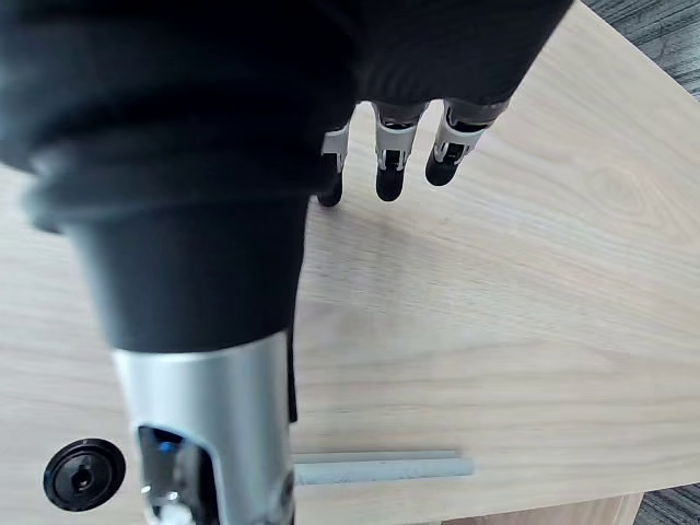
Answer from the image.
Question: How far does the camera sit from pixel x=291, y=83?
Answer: 52 millimetres

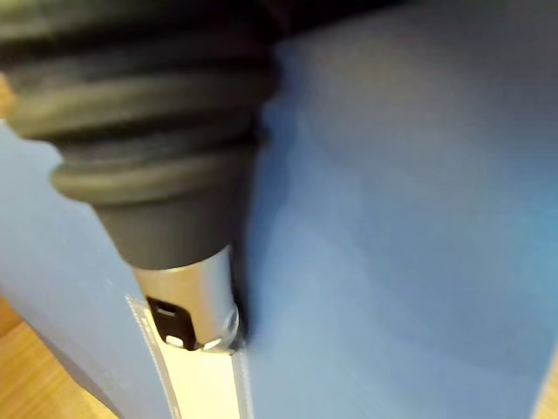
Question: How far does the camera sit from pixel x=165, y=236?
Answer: 69 millimetres

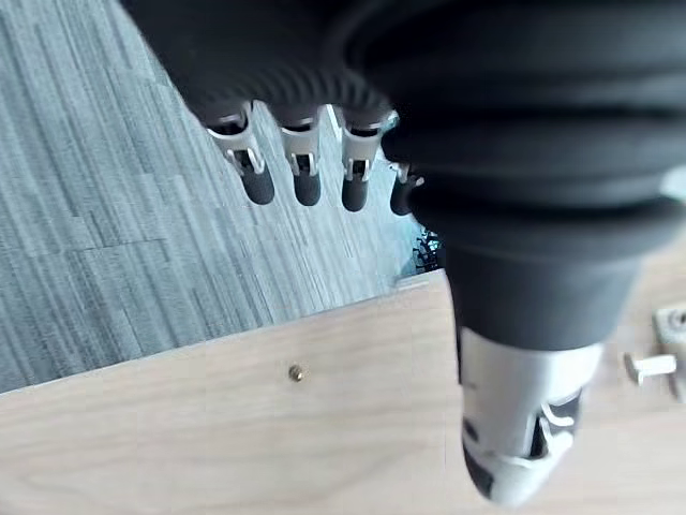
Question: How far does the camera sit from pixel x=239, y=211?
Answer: 1107 millimetres

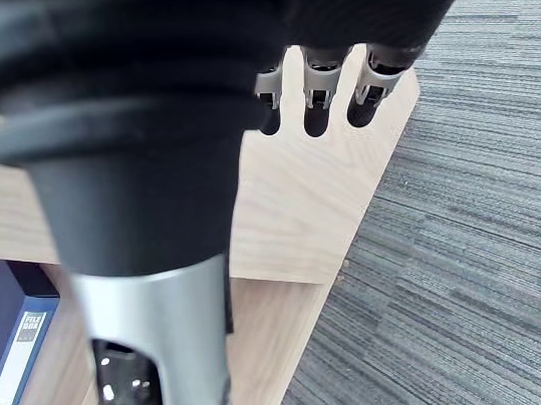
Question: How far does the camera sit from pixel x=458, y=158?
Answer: 573 millimetres

